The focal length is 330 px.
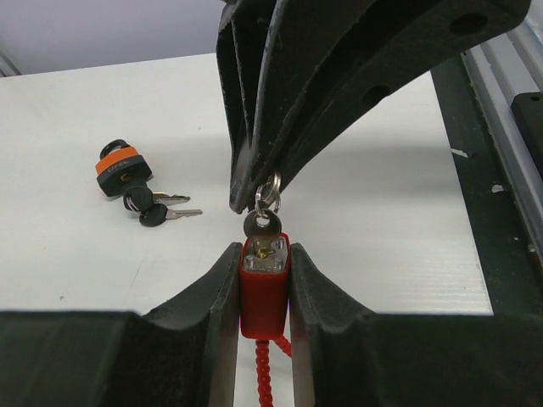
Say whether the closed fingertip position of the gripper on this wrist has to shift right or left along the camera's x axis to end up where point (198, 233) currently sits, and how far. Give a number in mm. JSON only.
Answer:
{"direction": "left", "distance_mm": 57}

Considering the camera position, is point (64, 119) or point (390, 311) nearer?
point (390, 311)

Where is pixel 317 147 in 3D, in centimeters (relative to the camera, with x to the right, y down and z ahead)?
(1.7, -2.3, 12.5)

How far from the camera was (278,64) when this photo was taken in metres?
0.094

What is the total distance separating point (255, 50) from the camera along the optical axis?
0.126m

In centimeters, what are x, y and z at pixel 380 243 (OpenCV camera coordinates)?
(7.4, 2.5, 22.9)

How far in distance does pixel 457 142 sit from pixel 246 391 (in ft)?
0.882

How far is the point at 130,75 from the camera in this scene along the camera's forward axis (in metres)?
0.469

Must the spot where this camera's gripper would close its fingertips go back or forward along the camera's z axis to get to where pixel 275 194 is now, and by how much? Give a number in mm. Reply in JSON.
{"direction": "back", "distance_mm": 18}

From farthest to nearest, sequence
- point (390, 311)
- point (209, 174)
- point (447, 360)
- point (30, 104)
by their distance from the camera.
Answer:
point (30, 104) > point (209, 174) > point (390, 311) > point (447, 360)

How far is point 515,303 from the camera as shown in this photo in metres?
0.204

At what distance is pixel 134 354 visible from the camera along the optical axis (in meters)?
0.038

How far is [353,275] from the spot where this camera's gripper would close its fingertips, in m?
0.093

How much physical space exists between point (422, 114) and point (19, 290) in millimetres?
376

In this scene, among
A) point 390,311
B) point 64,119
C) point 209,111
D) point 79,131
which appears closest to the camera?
point 390,311

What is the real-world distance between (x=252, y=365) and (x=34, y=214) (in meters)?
0.266

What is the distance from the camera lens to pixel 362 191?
10.28 inches

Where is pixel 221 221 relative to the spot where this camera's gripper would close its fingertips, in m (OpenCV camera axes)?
(-0.039, -0.007, 0.119)

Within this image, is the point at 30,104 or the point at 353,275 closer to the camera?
the point at 353,275

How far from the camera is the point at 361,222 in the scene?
9.58 inches

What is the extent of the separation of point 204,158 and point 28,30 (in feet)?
1.529

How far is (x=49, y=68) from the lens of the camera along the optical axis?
1.920ft

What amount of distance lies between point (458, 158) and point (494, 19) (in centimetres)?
23.4

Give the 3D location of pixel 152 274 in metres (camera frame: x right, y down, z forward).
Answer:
(-0.091, 0.050, 0.247)

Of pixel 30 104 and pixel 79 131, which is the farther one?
pixel 30 104

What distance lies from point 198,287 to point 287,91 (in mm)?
65

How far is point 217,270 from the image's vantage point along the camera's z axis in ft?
0.354
